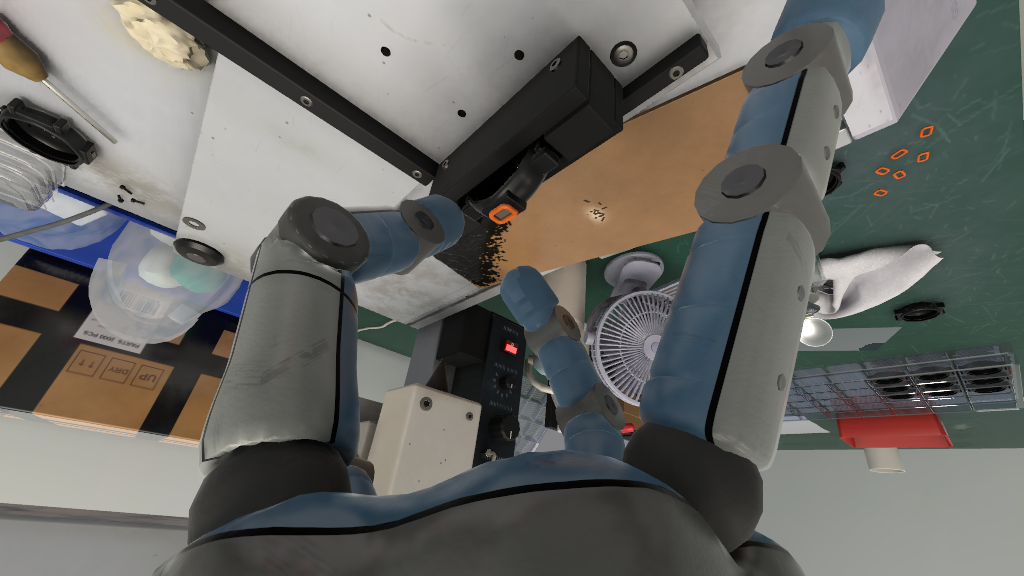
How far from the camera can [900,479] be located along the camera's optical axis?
1436 millimetres

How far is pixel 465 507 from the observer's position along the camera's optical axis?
1.27 inches

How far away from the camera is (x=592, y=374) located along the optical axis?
4.63 inches

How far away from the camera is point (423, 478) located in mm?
243

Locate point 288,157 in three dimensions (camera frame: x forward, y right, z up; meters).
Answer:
(0.242, -0.137, 0.080)

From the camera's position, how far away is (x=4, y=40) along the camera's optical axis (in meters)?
0.208

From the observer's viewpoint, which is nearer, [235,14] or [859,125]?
[235,14]

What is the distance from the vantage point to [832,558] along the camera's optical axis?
1481 mm

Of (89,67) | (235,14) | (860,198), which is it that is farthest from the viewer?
(860,198)

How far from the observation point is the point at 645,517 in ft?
0.101

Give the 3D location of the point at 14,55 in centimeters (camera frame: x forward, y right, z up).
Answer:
(21.2, -26.9, 12.6)

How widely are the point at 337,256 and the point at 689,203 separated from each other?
24.9 cm

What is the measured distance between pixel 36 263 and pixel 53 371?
0.134 meters

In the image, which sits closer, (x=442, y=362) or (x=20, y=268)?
(x=442, y=362)

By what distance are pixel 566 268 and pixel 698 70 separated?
396mm

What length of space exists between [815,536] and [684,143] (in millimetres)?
2011

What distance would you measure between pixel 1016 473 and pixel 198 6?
2168 mm

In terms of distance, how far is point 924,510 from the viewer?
1.365 meters

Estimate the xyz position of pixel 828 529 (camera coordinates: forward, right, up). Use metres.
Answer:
(1.521, 1.224, -0.934)

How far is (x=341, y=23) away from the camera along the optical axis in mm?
146

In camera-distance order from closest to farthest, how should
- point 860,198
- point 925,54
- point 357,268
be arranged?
point 357,268 < point 925,54 < point 860,198

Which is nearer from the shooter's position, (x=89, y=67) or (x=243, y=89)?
(x=243, y=89)
